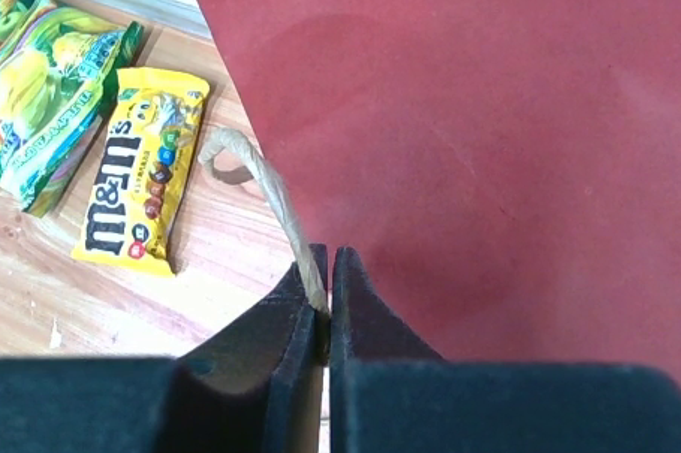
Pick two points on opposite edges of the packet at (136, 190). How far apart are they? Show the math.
Real span ≈ 12.0 cm
Opposite edges: (122, 265), (161, 69)
Span in pixels = √((161 − 122)² + (265 − 69)²) = 200 px
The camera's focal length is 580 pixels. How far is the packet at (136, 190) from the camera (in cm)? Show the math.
Depth = focal length × real span / span in pixels = 580 × 12.0 / 200 = 34.8 cm
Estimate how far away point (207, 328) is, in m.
0.331
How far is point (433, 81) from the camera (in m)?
0.187
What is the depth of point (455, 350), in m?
0.161
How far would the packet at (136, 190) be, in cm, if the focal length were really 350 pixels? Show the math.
Depth = focal length × real span / span in pixels = 350 × 12.0 / 200 = 21.0 cm
